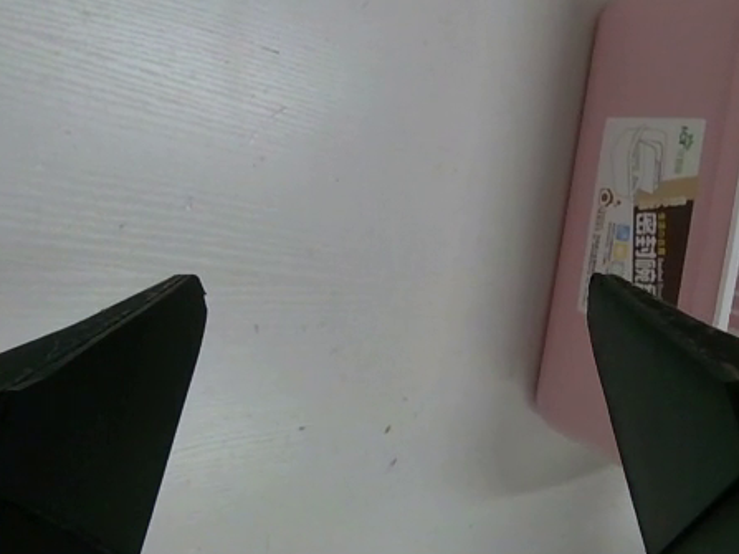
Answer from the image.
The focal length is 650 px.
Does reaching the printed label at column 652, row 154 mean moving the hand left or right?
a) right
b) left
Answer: a
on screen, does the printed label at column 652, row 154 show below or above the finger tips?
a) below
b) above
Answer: b
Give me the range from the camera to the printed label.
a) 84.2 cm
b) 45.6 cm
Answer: b
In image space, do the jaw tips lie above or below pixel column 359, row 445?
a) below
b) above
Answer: b
